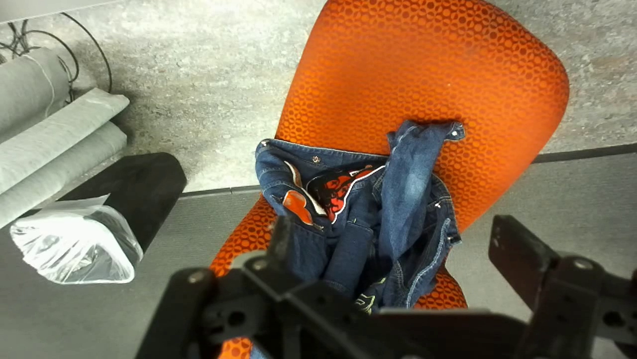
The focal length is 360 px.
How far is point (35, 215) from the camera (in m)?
1.226
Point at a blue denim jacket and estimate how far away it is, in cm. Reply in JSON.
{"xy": [366, 202], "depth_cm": 68.7}
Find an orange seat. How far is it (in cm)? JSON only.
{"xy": [425, 61], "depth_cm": 66.1}
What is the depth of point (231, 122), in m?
1.469
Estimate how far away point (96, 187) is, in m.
1.366
